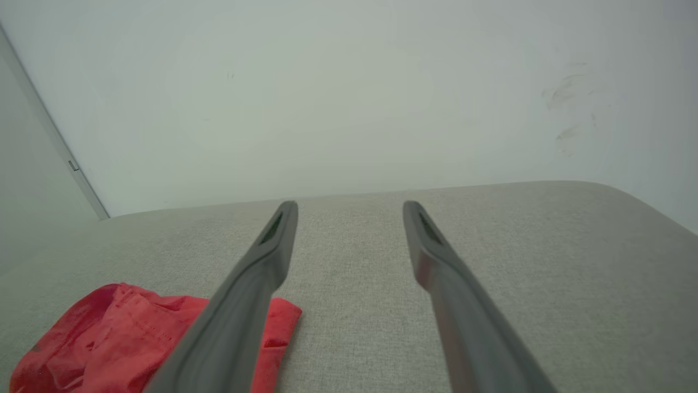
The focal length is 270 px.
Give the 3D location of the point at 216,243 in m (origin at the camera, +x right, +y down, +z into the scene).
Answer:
(-0.201, 0.076, 0.409)

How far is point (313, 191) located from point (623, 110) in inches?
28.68

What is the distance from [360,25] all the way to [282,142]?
329mm

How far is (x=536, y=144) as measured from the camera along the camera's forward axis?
0.595 meters

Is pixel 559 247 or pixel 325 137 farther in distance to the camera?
pixel 325 137

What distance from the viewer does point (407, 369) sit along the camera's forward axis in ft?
0.665

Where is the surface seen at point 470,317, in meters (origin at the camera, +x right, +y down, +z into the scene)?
(0.030, 0.030, 0.064)

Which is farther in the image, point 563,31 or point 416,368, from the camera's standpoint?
point 563,31

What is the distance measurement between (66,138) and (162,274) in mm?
875

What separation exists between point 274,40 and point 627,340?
722 mm

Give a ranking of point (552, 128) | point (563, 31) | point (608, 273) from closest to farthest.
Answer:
1. point (608, 273)
2. point (563, 31)
3. point (552, 128)

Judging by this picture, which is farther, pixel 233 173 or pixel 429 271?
pixel 233 173

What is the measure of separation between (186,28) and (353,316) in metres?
0.736

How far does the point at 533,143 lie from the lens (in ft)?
1.951

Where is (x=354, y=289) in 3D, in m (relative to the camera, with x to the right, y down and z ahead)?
(0.008, 0.100, 0.279)

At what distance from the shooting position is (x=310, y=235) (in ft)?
1.262

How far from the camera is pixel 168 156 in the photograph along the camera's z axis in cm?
79.0

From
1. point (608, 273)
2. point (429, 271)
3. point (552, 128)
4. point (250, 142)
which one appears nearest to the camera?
point (429, 271)

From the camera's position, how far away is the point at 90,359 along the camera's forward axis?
197 mm

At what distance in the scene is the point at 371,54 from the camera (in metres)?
0.575

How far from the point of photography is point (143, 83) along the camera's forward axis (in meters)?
0.699

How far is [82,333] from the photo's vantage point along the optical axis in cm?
23.1
